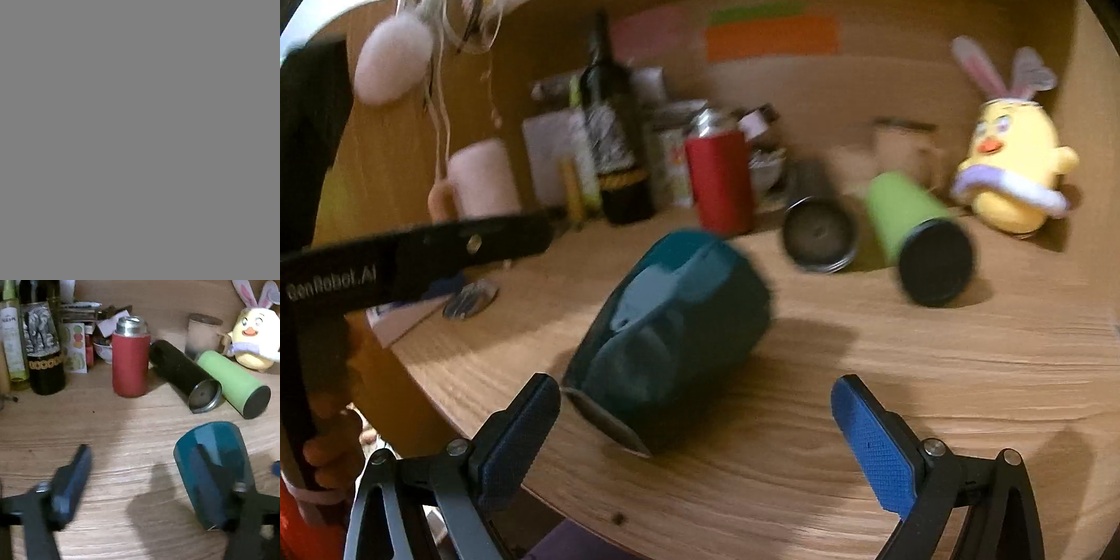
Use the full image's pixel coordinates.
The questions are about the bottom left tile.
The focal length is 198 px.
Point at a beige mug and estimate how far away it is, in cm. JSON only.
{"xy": [202, 334], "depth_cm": 44.6}
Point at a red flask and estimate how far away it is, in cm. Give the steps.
Pixel: (130, 360)
Opposite edges: (112, 355), (148, 358)
Span in the image = √((148 − 112)² + (358 − 355)²) = 36 px
Actual span ≈ 5.7 cm
Depth = focal length × actual span ÷ span in the image = 198 × 5.7 ÷ 36 = 31.4 cm
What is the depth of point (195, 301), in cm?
47.7
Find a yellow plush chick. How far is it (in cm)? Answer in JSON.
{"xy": [258, 338], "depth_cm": 42.1}
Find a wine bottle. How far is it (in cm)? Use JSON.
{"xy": [42, 318], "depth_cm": 25.3}
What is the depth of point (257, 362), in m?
0.443
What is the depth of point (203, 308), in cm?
49.3
